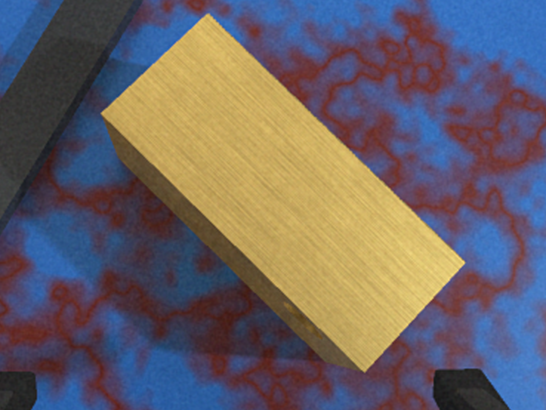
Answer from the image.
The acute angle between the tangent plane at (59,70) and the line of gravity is 90°.
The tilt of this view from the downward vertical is 12°.
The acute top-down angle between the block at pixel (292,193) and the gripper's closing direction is 45°.
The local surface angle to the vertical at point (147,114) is 90°.
